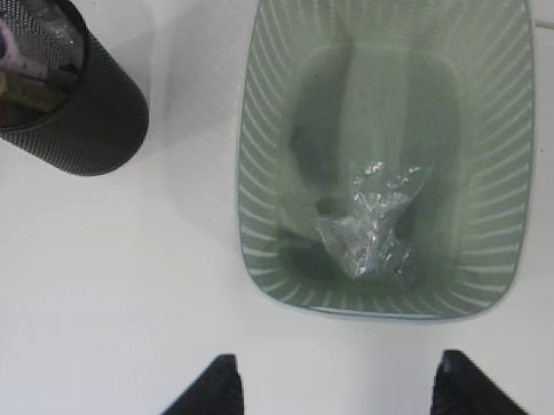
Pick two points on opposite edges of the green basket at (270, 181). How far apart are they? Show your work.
Physical span ≈ 15.6 cm
Edges: (238, 158), (532, 158)
Apparent span = 532 - 238 = 294 px
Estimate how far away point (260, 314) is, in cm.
37.4
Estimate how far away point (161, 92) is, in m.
0.389
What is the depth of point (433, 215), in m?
0.381
